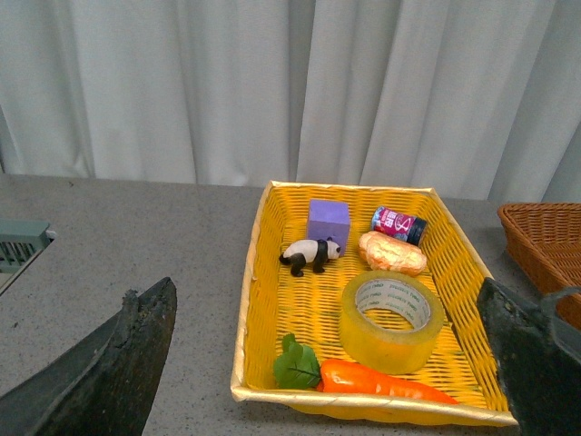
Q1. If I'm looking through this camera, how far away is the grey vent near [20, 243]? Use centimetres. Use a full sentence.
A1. Along the camera's viewing axis, the grey vent near [20, 243] is 56.3 cm out.

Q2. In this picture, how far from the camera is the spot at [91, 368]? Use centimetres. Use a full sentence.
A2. From the viewpoint of this photo, the spot at [91, 368] is 6.5 cm away.

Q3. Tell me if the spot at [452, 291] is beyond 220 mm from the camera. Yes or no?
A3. Yes.

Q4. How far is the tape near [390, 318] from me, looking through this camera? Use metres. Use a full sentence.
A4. The distance from the camera to the tape near [390, 318] is 0.458 m.

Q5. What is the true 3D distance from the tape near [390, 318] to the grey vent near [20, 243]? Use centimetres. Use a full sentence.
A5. From the tape near [390, 318] to the grey vent near [20, 243] it is 56.8 cm.

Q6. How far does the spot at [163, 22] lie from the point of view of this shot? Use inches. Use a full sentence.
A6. The depth of the spot at [163, 22] is 22.5 in.

